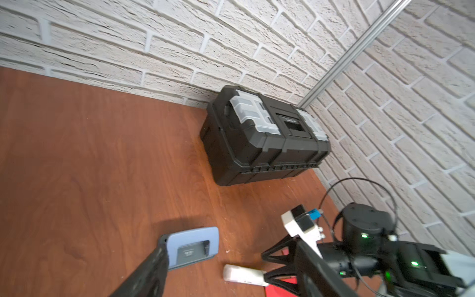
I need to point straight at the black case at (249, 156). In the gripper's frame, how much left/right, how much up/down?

3.5 centimetres to the right, 8.2 centimetres down.

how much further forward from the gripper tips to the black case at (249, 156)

25.9 centimetres.

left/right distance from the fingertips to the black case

3.5 centimetres to the right.

